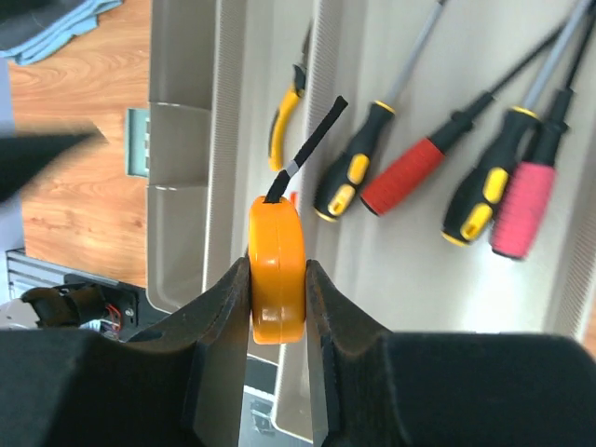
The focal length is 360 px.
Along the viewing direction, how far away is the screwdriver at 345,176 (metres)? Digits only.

0.238

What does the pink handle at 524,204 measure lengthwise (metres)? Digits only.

0.054

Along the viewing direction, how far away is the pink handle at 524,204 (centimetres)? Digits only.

20.1

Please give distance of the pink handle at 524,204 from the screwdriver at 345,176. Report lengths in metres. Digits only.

0.105

